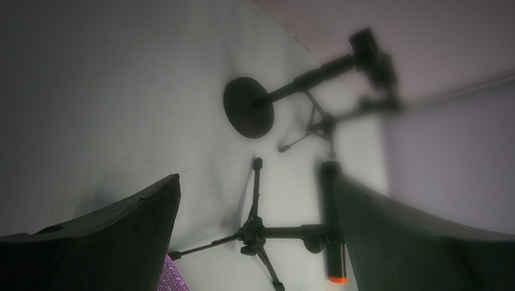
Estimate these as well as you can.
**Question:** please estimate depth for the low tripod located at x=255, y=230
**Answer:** 349mm.

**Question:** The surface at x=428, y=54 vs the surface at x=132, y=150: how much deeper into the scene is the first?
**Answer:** 401mm.

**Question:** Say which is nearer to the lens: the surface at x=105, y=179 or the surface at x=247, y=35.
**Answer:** The surface at x=105, y=179.

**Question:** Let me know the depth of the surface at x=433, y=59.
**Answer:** 720mm.

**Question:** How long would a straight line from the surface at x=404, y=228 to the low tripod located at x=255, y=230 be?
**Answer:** 292mm.

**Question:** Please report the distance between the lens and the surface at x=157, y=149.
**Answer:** 323mm.

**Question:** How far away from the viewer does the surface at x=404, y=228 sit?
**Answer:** 75mm.

